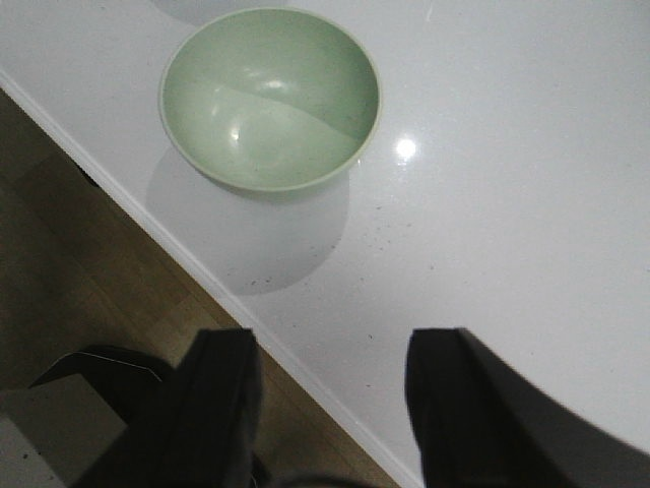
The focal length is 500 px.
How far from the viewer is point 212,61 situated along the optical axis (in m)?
0.327

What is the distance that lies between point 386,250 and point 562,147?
0.158 m

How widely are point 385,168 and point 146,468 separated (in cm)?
30.5

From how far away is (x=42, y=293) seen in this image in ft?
3.458

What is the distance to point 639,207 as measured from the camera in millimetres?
357

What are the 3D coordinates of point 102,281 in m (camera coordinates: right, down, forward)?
(-0.467, 0.104, 1.070)

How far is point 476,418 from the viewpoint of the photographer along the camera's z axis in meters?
0.084

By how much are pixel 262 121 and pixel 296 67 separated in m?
0.044

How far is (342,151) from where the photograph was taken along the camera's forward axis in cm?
33.2

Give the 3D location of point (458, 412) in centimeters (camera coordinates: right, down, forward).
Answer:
(2.3, 3.1, 8.6)

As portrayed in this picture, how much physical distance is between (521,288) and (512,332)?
3.1cm

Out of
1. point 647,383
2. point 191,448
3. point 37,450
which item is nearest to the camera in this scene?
point 191,448

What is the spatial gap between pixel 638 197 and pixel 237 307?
292mm

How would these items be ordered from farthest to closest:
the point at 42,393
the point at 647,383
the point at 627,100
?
the point at 42,393, the point at 627,100, the point at 647,383

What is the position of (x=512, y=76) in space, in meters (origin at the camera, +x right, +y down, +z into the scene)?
(0.149, -0.122, 0.395)

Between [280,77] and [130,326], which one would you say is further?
[130,326]

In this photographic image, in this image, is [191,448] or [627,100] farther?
[627,100]

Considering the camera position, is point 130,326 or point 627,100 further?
point 130,326

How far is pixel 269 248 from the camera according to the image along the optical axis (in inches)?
13.05

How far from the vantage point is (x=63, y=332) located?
3.369 ft

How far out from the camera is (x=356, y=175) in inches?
13.98

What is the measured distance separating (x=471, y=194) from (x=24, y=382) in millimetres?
987

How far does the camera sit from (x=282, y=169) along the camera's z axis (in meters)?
0.340
